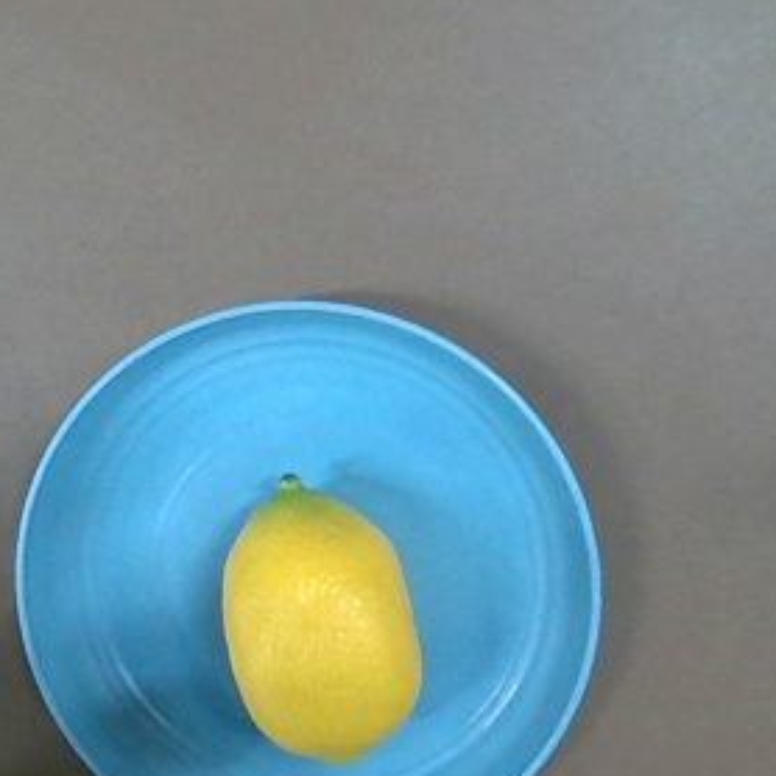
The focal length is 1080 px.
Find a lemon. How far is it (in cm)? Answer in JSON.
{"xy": [319, 618], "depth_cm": 32.1}
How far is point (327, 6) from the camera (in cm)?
35.7
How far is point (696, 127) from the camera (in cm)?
35.4
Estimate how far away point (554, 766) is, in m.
0.387
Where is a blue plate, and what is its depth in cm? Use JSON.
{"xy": [355, 400], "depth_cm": 36.6}
